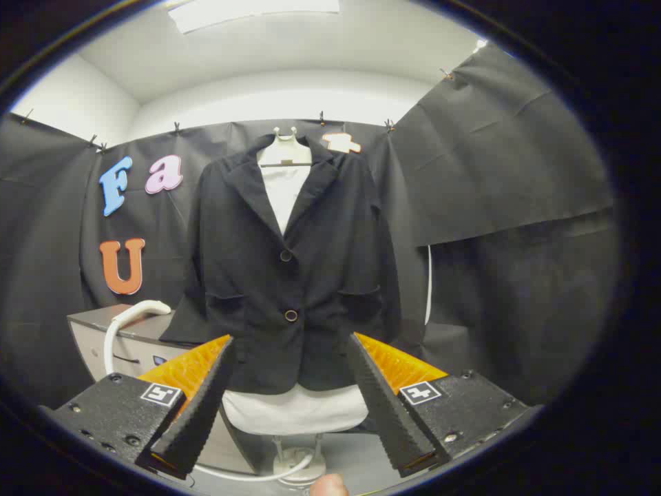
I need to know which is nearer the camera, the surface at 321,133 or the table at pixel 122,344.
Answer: the table at pixel 122,344
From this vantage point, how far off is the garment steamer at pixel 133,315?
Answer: roughly 40.9 cm
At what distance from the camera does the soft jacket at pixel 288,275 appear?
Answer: roughly 39.2 cm
